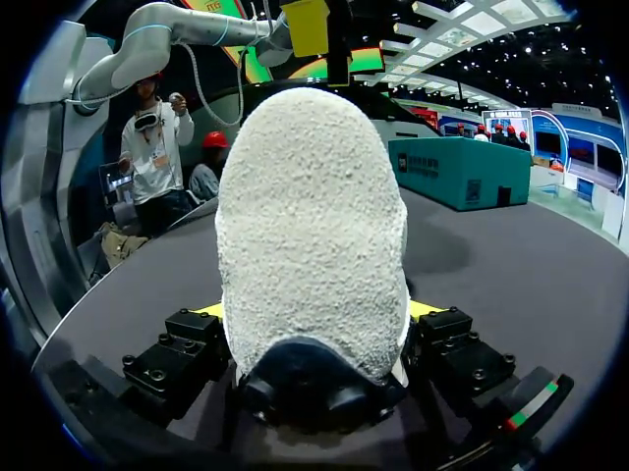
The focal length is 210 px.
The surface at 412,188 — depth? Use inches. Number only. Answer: 20.1
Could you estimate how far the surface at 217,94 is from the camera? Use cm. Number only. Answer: 210.7
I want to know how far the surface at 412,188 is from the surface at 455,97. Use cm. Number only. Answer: 680.6
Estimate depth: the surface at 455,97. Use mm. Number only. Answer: 4488
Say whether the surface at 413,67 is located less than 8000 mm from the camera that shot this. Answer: Yes
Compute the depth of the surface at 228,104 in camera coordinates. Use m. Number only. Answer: 2.147
